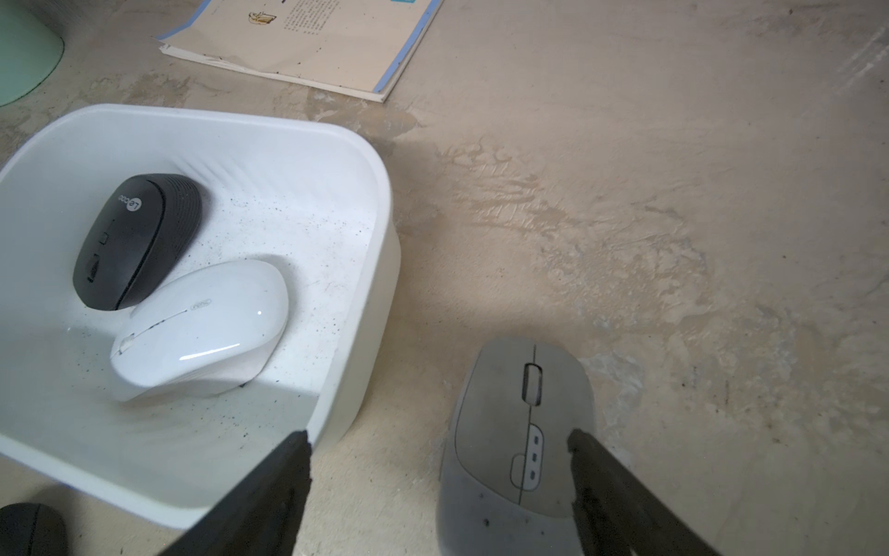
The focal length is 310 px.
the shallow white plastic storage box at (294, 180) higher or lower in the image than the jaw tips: higher
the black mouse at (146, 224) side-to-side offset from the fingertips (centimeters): 20 to the left
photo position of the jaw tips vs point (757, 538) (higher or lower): higher
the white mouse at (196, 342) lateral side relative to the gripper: left
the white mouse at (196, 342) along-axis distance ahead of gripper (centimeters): 7
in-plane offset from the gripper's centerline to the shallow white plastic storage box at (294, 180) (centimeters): 10 to the left; 5 up
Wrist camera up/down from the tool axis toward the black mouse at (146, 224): up
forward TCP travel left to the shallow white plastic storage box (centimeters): 15
